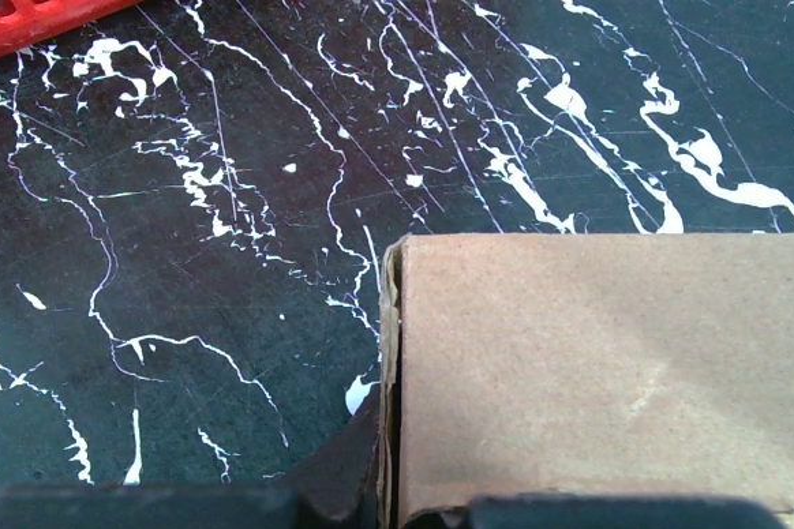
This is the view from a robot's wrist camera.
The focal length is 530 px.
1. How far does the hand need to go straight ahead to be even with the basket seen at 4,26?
roughly 0.139 m
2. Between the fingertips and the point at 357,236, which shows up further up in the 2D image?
the point at 357,236
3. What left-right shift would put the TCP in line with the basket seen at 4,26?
0.155 m to the left
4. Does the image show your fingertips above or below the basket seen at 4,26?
below
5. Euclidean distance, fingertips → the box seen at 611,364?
roughly 0.080 m
